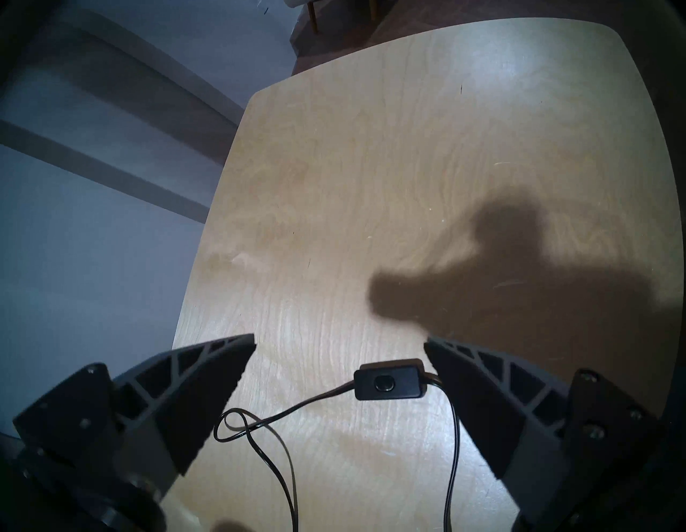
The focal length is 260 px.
The actual distance between the round button at <384, 383> and point <255, 500> is close to 24 centimeters.
From the lens, the round button at <384, 383> is about 21 centimeters away.
The range from the camera to point <99, 332> is 105 centimeters.
distance from point <279, 183> to point <334, 18> is roughly 240 centimeters
Of point <414, 239> and point <279, 183>, the lower depth value goes to point <414, 239>.
The camera sees point <471, 288> at a depth of 20 centimeters.
Comparing point <334, 18> with point <255, 500>, the nearer to the camera is point <255, 500>.
